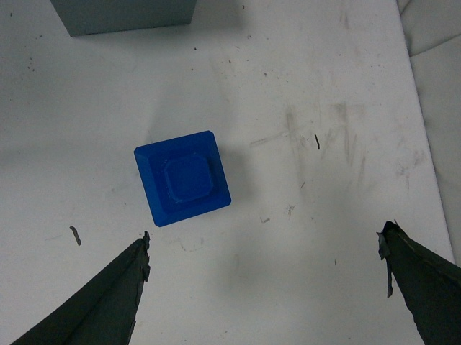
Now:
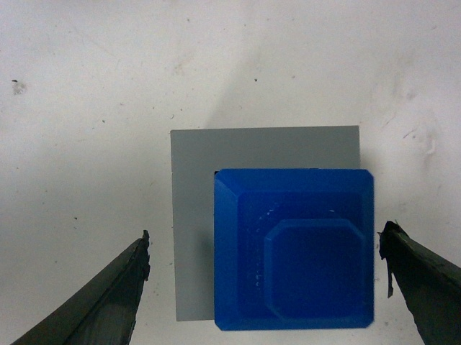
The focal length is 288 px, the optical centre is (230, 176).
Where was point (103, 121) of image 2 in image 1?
out of view
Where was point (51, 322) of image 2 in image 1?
on the gripper
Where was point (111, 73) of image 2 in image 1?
out of view
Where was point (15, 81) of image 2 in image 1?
out of view
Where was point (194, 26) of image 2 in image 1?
out of view
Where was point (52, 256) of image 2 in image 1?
out of view
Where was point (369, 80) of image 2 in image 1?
out of view
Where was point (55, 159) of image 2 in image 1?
out of view
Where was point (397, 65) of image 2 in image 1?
out of view
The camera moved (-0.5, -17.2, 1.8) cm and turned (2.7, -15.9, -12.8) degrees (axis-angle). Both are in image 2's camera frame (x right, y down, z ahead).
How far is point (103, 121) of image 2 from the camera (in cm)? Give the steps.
In image 1: out of view, so can't triangulate
Depth ≈ 20.9 cm
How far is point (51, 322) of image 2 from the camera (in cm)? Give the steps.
In image 1: it moves with the camera, so can't triangulate
Depth ≈ 6.4 cm
